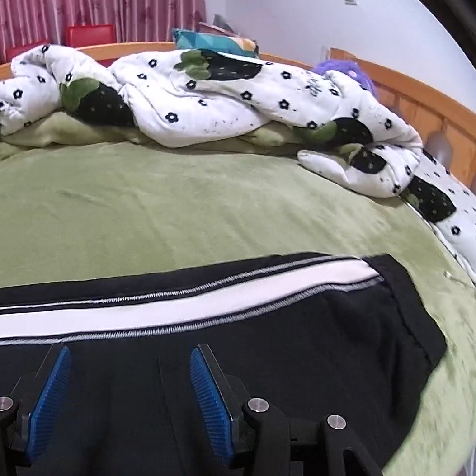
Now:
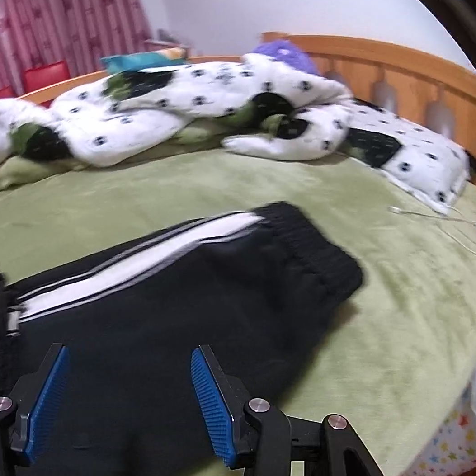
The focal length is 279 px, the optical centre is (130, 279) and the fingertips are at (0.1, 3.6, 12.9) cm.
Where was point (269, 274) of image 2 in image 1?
[384, 336]
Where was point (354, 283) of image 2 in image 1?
[439, 358]
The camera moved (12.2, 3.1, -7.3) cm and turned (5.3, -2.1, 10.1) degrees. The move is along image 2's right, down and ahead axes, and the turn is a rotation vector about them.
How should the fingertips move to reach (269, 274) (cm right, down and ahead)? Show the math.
In image 1: (384, 336)
Lens distortion: too large to triangulate
Depth by eye ≈ 23.0 cm
Right of the camera ≈ 12.6 cm
Down from the camera ≈ -0.5 cm
Offset = (right, down, depth) − fingertips = (12.6, -0.5, 23.0) − (0.1, 3.6, 12.9) = (12.5, -4.1, 10.1) cm
Between the fingers? no
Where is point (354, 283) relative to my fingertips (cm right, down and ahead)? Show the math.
In image 1: (439, 358)
Lens distortion: too large to triangulate
Depth by eye ≈ 19.0 cm
Right of the camera ≈ 20.0 cm
Down from the camera ≈ 0.3 cm
Offset = (right, down, depth) − fingertips = (20.0, 0.3, 19.0) − (0.1, 3.6, 12.9) = (19.9, -3.3, 6.1) cm
Between the fingers? no
